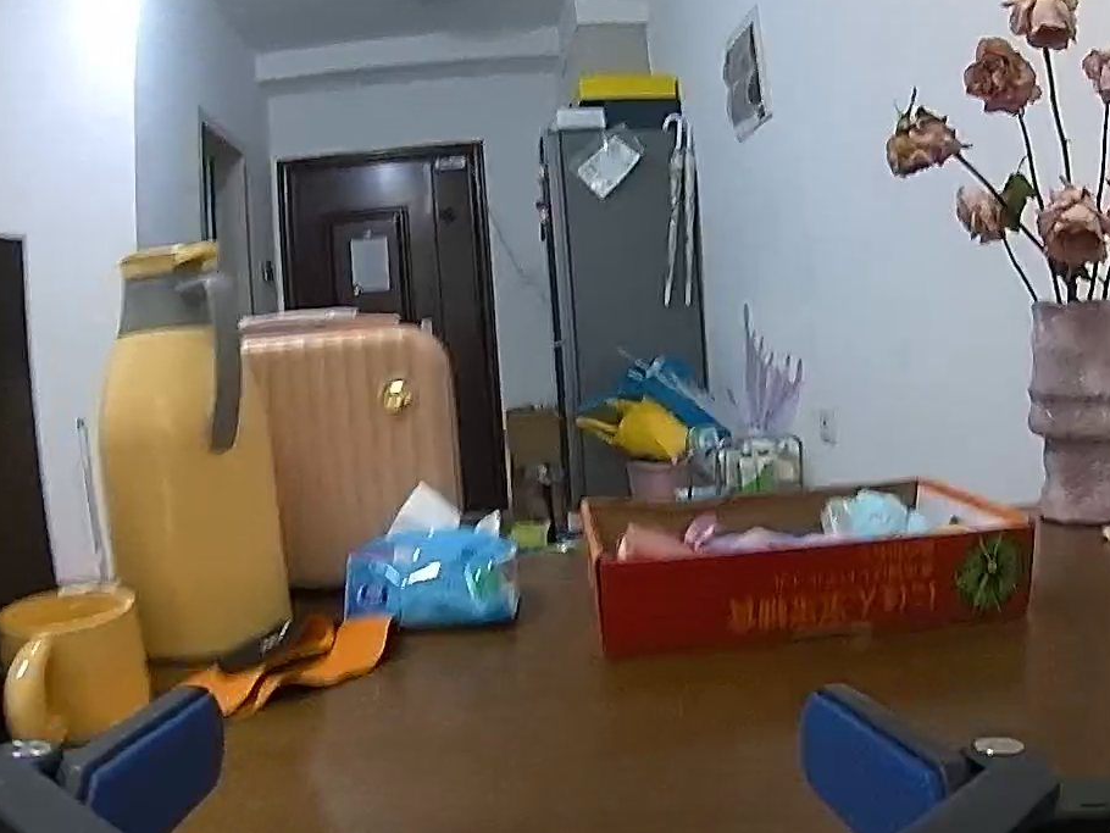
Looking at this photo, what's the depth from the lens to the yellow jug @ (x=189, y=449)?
0.639 metres.

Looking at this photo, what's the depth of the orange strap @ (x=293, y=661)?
0.637 metres.

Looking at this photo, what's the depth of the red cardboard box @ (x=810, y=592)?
0.601 metres.

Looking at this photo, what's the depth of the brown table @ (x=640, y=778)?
0.436 metres.

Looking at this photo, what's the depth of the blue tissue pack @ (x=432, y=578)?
0.705 metres.

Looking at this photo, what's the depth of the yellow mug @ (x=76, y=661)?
0.491 metres.

